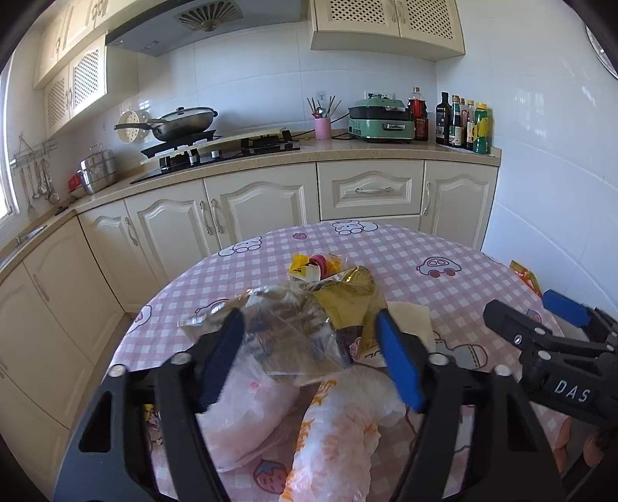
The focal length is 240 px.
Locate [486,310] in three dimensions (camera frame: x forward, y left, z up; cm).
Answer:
(11.8, -11.2, -3.7)

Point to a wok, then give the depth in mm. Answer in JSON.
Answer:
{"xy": [185, 124], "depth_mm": 855}

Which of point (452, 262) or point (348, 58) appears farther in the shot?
point (348, 58)

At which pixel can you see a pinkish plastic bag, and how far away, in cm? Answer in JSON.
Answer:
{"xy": [247, 417], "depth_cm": 13.1}

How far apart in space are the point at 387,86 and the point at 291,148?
77.3 cm

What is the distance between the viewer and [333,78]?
105.1cm

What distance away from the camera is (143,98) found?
0.987 m

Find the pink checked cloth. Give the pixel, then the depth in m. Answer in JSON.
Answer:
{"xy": [444, 247], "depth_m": 0.347}

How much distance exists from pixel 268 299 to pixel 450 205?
0.981 metres

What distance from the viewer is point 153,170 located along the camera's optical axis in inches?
39.62

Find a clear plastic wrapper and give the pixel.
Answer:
(294, 332)

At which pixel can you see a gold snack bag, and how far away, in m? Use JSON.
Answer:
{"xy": [348, 301], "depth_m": 0.121}

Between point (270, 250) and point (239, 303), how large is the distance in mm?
257

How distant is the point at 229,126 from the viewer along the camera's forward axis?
1160 mm

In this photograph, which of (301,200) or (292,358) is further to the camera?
(301,200)

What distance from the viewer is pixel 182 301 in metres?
0.291

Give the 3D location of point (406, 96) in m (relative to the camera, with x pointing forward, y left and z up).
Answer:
(1.095, -0.569, 0.902)

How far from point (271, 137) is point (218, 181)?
14.77 inches

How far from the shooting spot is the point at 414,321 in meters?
0.186

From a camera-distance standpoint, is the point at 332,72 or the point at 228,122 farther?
the point at 228,122

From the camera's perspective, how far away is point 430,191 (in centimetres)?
82.7

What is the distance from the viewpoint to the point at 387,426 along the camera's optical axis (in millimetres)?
144
